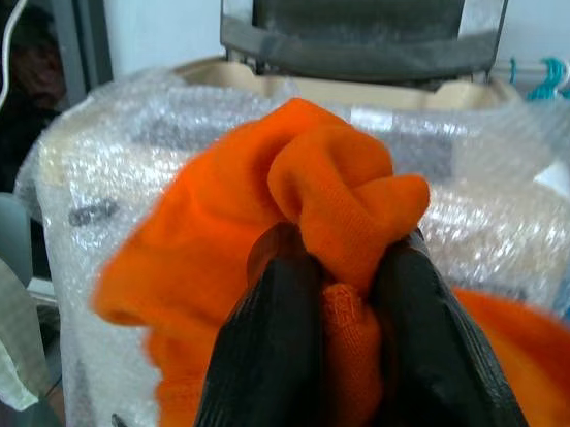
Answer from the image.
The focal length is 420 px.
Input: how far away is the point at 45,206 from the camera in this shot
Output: Close to 428 mm.
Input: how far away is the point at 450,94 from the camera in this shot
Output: Close to 593 mm.
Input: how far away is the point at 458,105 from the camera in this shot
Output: Close to 590 mm.
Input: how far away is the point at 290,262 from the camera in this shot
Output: Close to 68 mm.
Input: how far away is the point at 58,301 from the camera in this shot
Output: Close to 467 mm.
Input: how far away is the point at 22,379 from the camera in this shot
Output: Close to 556 mm.
